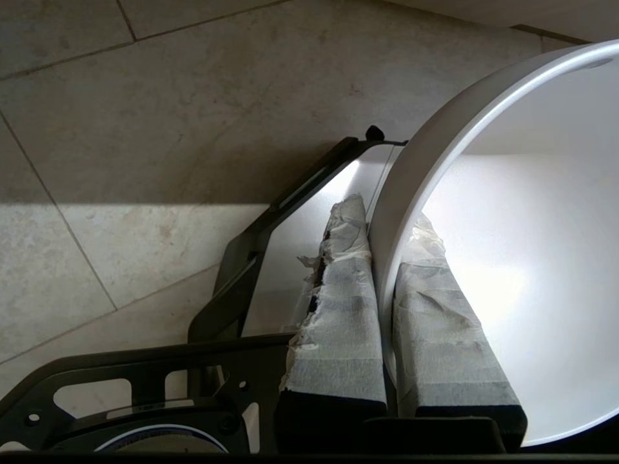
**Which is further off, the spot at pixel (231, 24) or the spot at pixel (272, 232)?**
It's the spot at pixel (231, 24).

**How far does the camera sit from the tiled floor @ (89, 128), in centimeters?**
About 58.0 cm from the camera.

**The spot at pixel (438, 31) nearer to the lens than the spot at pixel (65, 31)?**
no

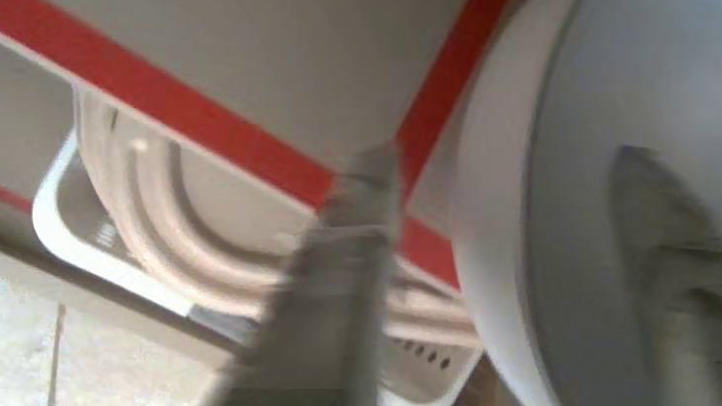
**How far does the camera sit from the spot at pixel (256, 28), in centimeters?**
About 13.4 cm from the camera.

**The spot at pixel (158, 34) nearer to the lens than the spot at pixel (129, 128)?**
yes

